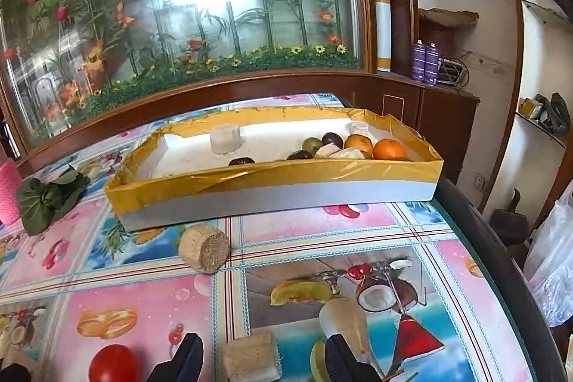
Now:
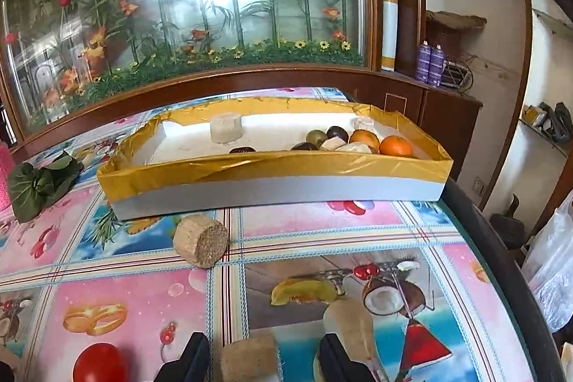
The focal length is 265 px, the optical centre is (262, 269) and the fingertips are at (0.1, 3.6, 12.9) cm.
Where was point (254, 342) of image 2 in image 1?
[254, 339]
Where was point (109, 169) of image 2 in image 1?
[116, 184]
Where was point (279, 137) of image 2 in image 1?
[276, 145]
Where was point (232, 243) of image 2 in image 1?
[234, 250]
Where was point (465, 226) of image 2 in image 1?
[458, 224]
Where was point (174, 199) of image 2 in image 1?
[178, 210]
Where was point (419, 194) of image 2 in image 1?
[412, 194]
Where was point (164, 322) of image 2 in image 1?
[172, 324]
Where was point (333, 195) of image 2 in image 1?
[329, 200]
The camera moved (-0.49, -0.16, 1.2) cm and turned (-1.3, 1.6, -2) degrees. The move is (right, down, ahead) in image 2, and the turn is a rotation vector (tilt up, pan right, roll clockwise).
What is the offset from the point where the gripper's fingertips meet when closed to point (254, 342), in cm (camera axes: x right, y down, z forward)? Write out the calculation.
Same point in image 1: (254, 339)
Lens distortion: small
With the camera's turn undone = (254, 339) rotated by (1.3, -1.6, 2) degrees = (244, 332)
Shift in x = 244 - 254 = -10 px
Pixels from centre = 244 - 262 = -18 px
Depth = (focal length * move right - pixels from centre * move ahead) / shift = (265 * (-0.49) - (-18) * 1.2) / (-10) = (-129.85 - (-21.6)) / (-10) = -108.25 / (-10) = 10.8 cm
Right of the camera = (x - centre x) * depth / focal length = (254 - 262) * 10.8 / 265 = -0.3 cm
Down from the camera = (y - centre y) * depth / focal length = (342 - 269) * 10.8 / 265 = 3.0 cm
From the fingertips = (right, down, depth) - fingertips = (-0.3, 3.0, 10.8) - (0.1, 3.6, 12.9) = (-0.4, -0.6, -2.1) cm
Between the fingers? maybe
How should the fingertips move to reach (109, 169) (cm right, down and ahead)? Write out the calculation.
Same point in image 1: (116, 184)
Lens distortion: too large to triangulate
Depth: about 17.9 cm
Right of the camera: about -12.5 cm
Down from the camera: about -8.1 cm
From the fingertips = (right, down, depth) - fingertips = (-12.5, -8.1, 17.9) - (0.1, 3.6, 12.9) = (-12.6, -11.7, 5.0) cm
Between the fingers? no
